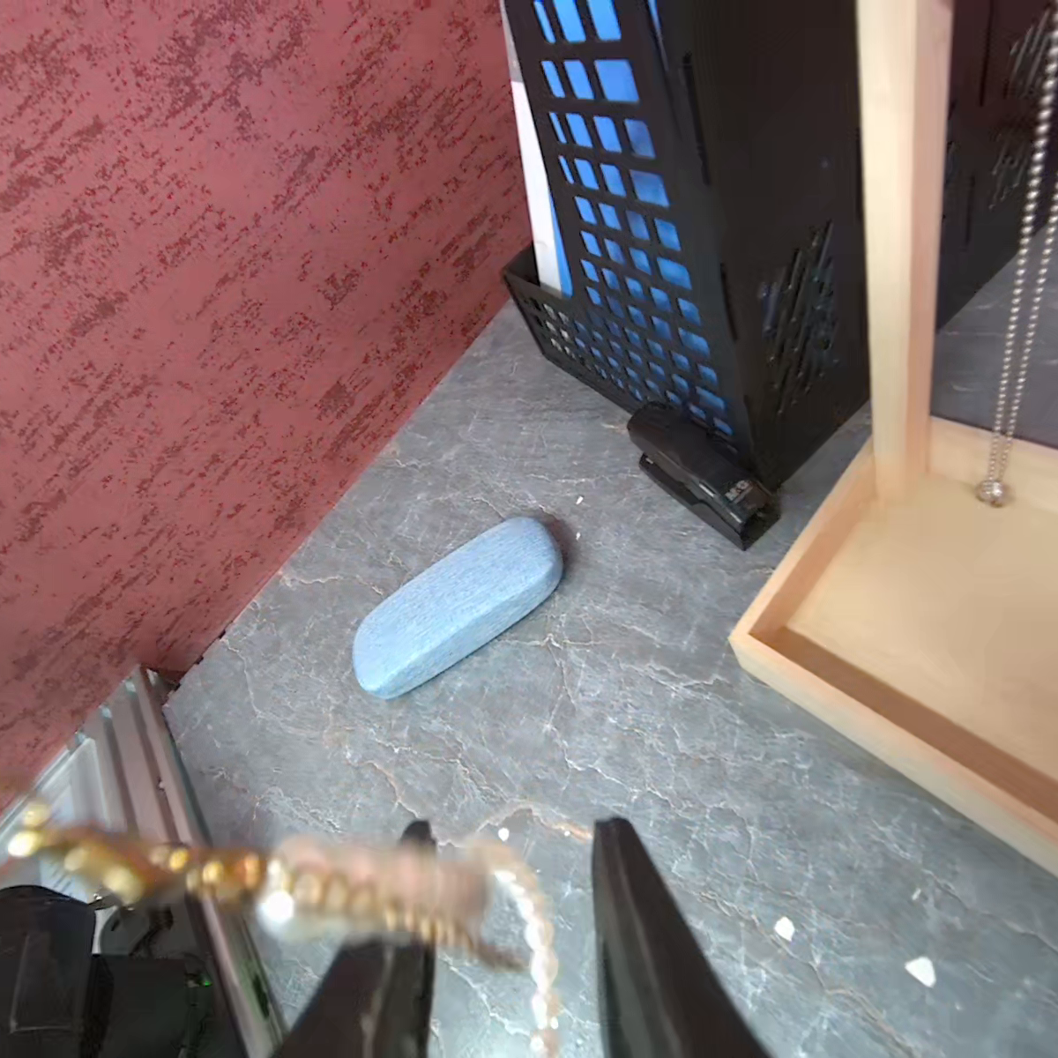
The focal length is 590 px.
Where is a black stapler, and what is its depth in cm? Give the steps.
Position in the image: (690, 465)
Opposite edges: (634, 412), (762, 532)
Apparent span = √((762 − 634)² + (532 − 412)²) = 175 px
True span ≈ 10.5 cm
Distance from the camera = focal length × true span / apparent span = 590 × 10.5 / 175 = 35.4 cm
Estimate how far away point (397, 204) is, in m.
0.58
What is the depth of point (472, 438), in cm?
53.0
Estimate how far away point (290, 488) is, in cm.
61.2
